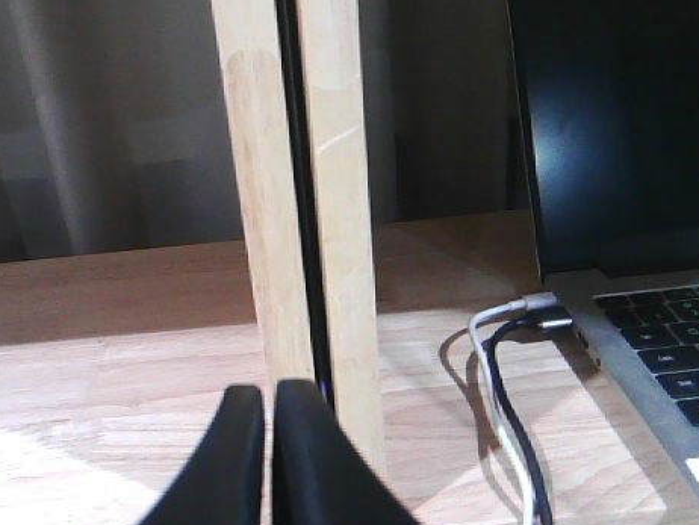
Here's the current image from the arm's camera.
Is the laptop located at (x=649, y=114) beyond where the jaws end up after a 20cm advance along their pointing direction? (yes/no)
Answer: yes
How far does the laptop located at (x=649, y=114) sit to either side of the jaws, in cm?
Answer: Just about 22.9cm right.
